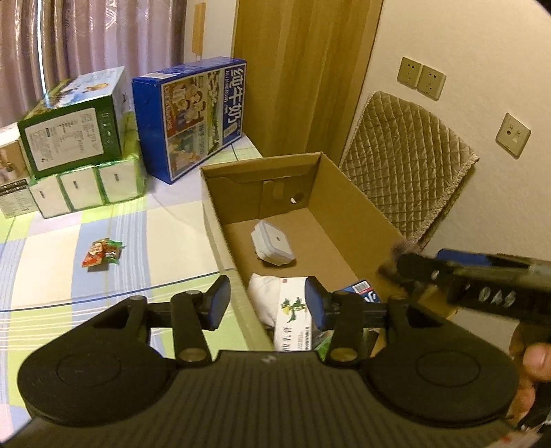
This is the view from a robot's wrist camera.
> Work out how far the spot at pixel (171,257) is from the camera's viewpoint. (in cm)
39.9 cm
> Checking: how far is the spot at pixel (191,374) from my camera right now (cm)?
5.2 cm
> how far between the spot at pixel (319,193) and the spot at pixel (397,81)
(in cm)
56.4 cm
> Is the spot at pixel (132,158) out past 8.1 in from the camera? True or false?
true
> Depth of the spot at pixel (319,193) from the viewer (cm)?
47.2 cm
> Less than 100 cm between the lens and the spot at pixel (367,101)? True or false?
true
